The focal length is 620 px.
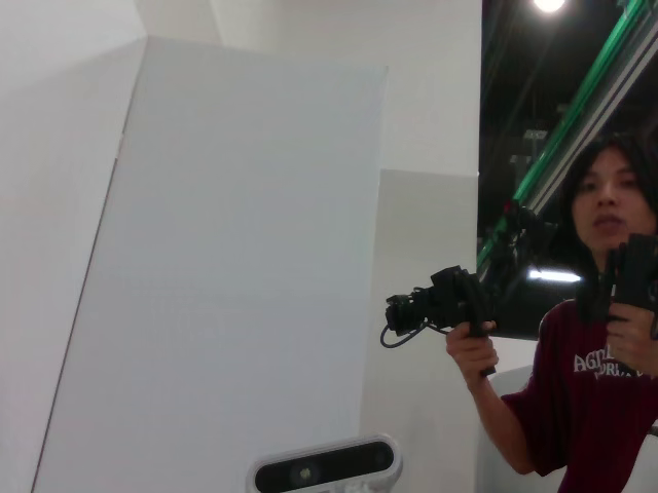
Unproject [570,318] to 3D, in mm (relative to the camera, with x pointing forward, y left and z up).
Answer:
(1159, -455, -128)

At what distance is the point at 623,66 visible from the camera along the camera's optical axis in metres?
3.60

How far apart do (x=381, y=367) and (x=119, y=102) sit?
1.23 metres

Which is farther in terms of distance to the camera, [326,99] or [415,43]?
[415,43]

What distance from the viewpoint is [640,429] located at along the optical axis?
100.0 cm

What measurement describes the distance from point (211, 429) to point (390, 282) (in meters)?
1.26

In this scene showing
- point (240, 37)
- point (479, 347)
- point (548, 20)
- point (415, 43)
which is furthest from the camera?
point (548, 20)

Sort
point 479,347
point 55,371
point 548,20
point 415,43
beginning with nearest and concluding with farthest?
point 55,371
point 479,347
point 415,43
point 548,20

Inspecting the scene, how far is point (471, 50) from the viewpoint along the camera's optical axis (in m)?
2.34

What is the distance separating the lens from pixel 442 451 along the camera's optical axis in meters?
1.82

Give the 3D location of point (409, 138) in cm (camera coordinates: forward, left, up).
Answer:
(220.8, -30.8, 39.3)

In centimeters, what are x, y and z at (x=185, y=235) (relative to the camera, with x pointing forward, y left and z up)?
(92.0, 20.0, 2.0)

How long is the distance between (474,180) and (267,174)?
1.32 m

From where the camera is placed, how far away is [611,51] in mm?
3644

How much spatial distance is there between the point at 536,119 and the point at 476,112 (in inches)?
122.31

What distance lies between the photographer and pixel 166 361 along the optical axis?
847mm

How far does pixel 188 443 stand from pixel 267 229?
31.9 centimetres

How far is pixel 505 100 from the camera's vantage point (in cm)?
493.2

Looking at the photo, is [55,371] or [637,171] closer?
[55,371]

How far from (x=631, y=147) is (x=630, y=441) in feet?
1.69

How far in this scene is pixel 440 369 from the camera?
6.257 feet

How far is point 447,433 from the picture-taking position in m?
1.84

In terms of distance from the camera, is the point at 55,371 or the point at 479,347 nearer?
the point at 55,371
